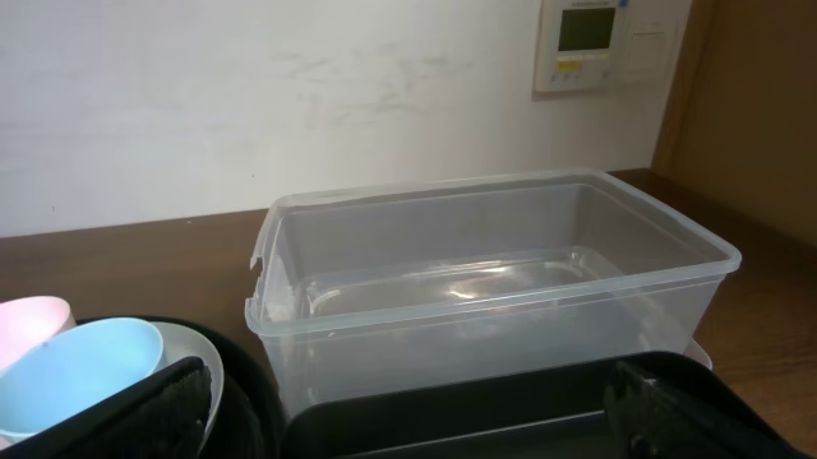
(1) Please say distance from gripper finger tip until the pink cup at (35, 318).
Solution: 292mm
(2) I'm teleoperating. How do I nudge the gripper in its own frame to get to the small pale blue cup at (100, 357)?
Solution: Left by 181mm, down by 99mm, forward by 116mm
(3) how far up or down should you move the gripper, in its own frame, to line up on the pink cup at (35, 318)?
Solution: Down by 91mm
